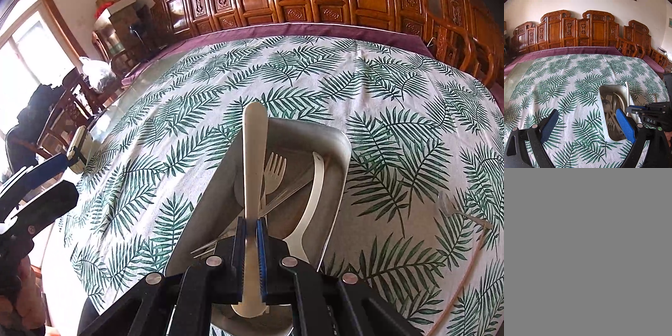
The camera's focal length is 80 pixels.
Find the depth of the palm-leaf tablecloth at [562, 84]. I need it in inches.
14.8in.

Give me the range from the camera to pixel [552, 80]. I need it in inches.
15.6in.

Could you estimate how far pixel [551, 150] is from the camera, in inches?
6.4in.

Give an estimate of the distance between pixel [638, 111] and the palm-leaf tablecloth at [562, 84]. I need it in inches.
13.4in.

